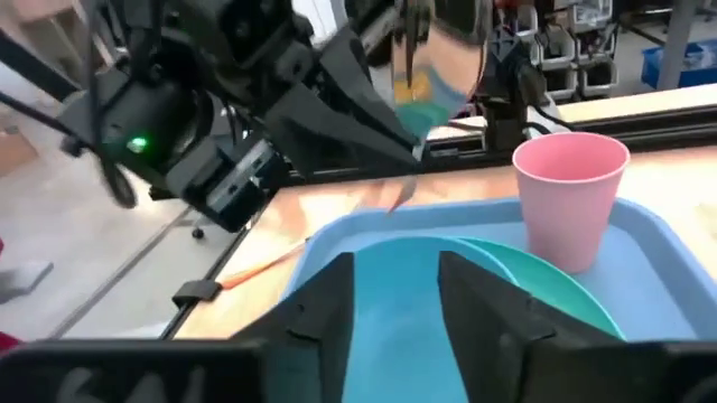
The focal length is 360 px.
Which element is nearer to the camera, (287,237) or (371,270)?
(371,270)

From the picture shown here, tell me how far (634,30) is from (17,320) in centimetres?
519.3

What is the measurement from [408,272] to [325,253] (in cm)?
13.9

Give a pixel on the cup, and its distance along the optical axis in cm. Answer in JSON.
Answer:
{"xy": [566, 191], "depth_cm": 26.9}

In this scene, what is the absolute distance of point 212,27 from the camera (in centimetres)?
17.6

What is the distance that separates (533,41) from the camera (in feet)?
6.077

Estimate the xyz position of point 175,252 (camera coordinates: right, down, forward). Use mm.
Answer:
(-1062, 281, 2074)

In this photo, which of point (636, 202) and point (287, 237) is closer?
point (636, 202)

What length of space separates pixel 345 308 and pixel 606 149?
30.2 centimetres

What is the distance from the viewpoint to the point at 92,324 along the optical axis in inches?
67.33

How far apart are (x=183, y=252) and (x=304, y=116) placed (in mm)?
2123

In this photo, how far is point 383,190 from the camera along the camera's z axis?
20.42 inches

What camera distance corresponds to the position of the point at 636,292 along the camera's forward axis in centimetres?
28.8

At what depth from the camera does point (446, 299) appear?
0.096 meters

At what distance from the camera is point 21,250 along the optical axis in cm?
262.6

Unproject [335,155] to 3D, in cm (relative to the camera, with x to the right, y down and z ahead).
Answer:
(-1.4, -2.8, 20.7)

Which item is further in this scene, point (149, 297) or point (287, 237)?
point (149, 297)

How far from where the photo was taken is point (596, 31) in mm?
1723
